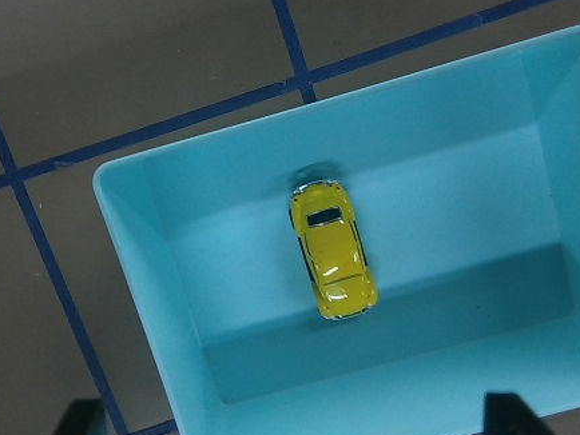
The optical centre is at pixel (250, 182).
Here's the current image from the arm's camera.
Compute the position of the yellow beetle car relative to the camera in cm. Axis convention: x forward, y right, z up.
(45.6, 5.2, -1.8)
